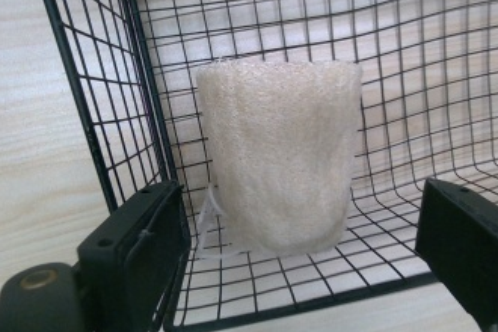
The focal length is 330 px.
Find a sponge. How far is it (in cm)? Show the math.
Pixel: (281, 106)
Edge pixels: (278, 62), (278, 254)
Apparent span = 254 − 62 = 192 px
Physical span ≈ 7.2 cm
Distance from the camera = focal length × physical span ÷ apparent span = 330 × 7.2 ÷ 192 = 12.4 cm
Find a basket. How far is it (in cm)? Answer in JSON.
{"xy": [474, 62], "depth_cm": 18.9}
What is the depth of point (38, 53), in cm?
15.7
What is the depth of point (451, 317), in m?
0.222
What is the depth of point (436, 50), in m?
0.184
